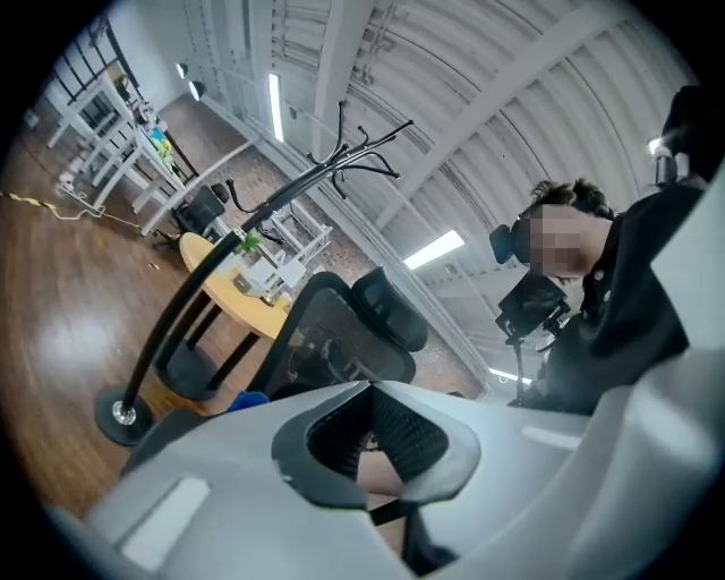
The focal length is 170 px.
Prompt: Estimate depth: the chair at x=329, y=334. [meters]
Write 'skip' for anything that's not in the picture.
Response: 0.45 metres.

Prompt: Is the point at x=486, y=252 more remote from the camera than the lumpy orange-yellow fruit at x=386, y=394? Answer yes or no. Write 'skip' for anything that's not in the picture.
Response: skip

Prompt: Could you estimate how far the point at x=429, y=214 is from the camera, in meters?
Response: 2.27 metres.

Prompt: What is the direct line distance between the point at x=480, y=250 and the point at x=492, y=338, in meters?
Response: 1.95 metres.

